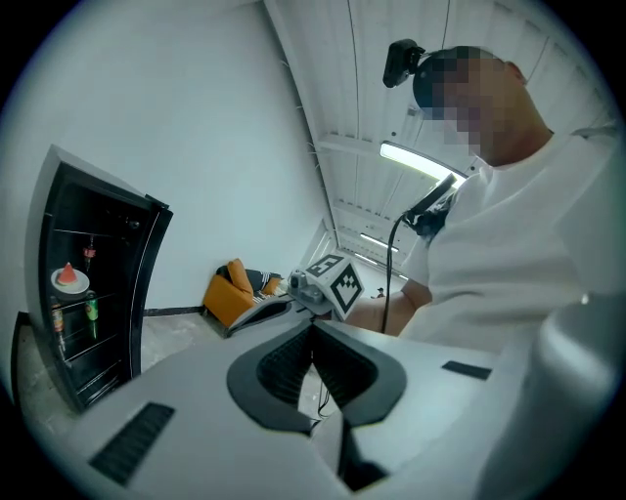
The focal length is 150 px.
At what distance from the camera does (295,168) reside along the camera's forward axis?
6.720 feet

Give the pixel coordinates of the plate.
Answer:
(77,285)

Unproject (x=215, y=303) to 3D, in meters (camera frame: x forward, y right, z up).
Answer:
(1.410, -1.091, -0.599)

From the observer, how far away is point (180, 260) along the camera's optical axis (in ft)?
3.460

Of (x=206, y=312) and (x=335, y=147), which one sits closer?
(x=206, y=312)

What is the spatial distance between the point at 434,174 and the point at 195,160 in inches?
92.02

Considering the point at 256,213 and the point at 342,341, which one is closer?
the point at 342,341

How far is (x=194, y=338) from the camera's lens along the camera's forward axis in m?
1.037

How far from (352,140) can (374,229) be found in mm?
3065

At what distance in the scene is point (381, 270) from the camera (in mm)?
5368

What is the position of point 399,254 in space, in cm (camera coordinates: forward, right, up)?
(452.8, 285.0, -16.5)

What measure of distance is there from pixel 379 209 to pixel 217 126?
343.7cm

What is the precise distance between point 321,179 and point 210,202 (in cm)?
234.6

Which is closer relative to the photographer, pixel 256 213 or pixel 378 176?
pixel 256 213

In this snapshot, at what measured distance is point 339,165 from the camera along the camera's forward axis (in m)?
2.568

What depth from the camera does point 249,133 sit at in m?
1.151

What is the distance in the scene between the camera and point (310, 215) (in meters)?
3.207

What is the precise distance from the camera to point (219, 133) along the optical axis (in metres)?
0.908
